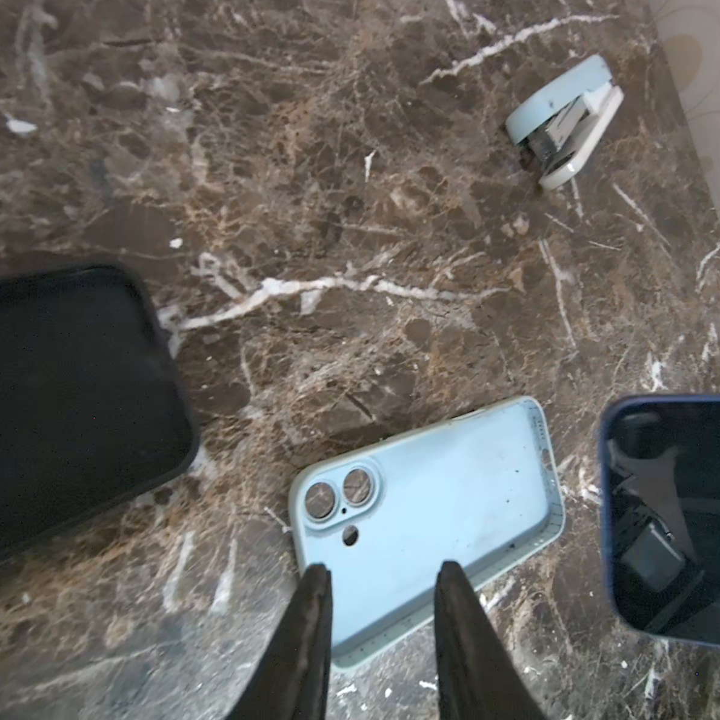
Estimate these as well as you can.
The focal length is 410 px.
The light blue phone case @ <465, 501> sits twelve centimetres from the gripper's fingertips.
The sideways correction needed to align the end effector with the stapler @ <558, 122> is twelve centimetres right.
The distance from the camera to the stapler @ <558, 122> is twenty-six centimetres.
